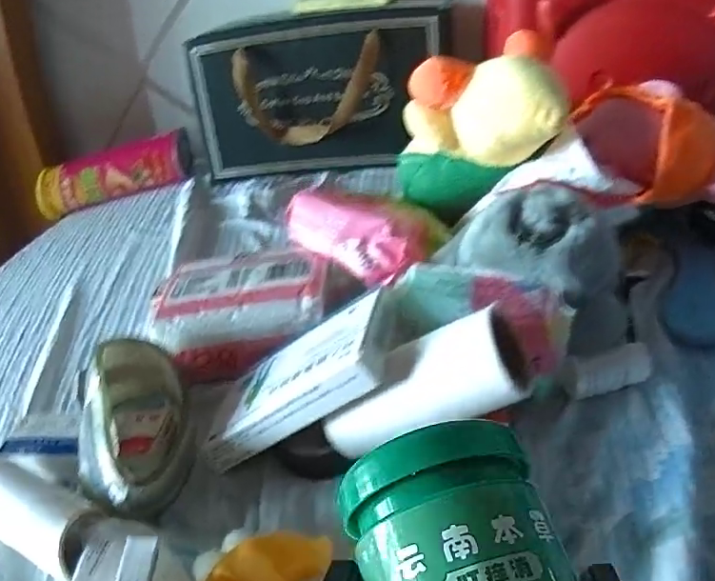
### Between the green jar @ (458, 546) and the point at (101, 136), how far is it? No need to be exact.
about 86 cm

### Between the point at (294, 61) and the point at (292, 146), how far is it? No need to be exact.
about 9 cm

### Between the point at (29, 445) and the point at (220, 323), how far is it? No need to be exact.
about 15 cm

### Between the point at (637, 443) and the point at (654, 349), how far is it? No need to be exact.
about 8 cm

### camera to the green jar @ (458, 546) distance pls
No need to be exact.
about 9 cm

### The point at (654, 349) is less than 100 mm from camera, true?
no

